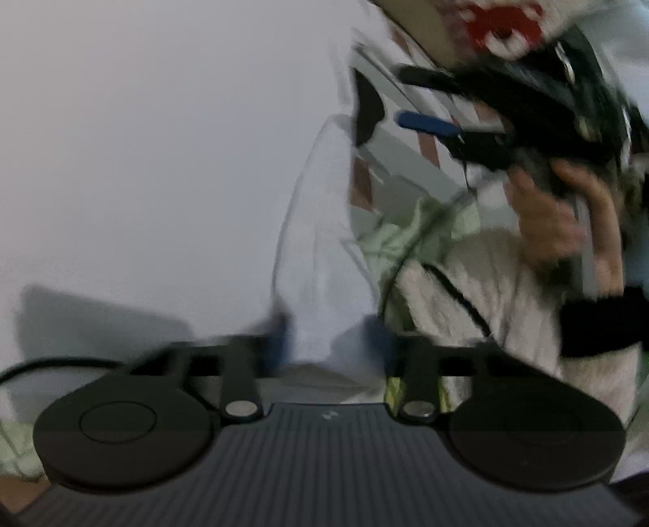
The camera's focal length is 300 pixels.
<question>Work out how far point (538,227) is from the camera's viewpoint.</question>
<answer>20.7cm from the camera.</answer>
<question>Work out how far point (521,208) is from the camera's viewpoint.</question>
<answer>21.6cm from the camera.</answer>
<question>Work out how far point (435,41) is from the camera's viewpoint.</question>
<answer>51.5cm from the camera.</answer>
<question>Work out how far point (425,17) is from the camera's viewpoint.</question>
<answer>45.1cm from the camera.</answer>
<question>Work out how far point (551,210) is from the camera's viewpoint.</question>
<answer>19.4cm from the camera.</answer>
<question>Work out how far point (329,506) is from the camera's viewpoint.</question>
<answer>3.7cm from the camera.</answer>
